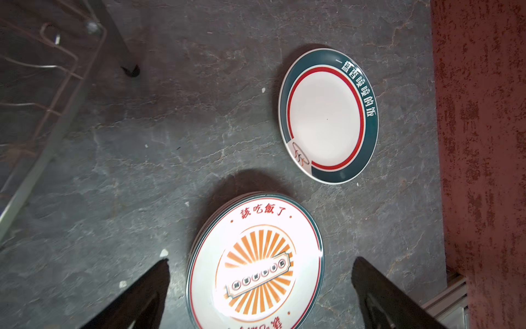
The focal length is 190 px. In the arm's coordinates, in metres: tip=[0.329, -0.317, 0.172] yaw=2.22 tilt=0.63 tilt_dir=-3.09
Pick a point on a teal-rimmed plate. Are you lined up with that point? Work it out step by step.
Teal-rimmed plate: pixel (327, 116)
Spot straight below the gripper: (218, 217)
Offset right in the picture ~ 0.185 m
Offset up in the picture ~ 0.132 m
Picture right, in the arm's axes = (cos(yaw), sin(yaw)) = (cos(2.22), sin(2.22)) = (-0.605, 0.797)
Picture up, in the arm's axes = (-sin(yaw), cos(yaw)) = (-0.797, -0.605)
Move = offset right * picture right + offset up * picture up = 0.185 * (-0.605, 0.797) + 0.132 * (-0.797, -0.605) = (-0.217, 0.068) m
New position = tip + move = (0.329, -0.317) + (-0.217, 0.068) = (0.112, -0.249) m
Length of the move = sqrt((-0.217)**2 + 0.068**2) = 0.227 m
Lined up (within 0.02 m)? 0.227 >= 0.02, so no
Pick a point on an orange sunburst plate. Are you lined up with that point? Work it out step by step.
Orange sunburst plate: pixel (256, 264)
Spot straight below the gripper: (218, 217)
Offset right in the picture ~ 0.050 m
Offset up in the picture ~ -0.063 m
Picture right, in the arm's axes = (cos(yaw), sin(yaw)) = (cos(2.22), sin(2.22)) = (-0.605, 0.797)
Picture up, in the arm's axes = (-sin(yaw), cos(yaw)) = (-0.797, -0.605)
Move = offset right * picture right + offset up * picture up = 0.050 * (-0.605, 0.797) + (-0.063) * (-0.797, -0.605) = (0.020, 0.078) m
New position = tip + move = (0.329, -0.317) + (0.020, 0.078) = (0.349, -0.239) m
Length of the move = sqrt(0.020**2 + 0.078**2) = 0.081 m
Lined up (within 0.02 m)? 0.081 >= 0.02, so no
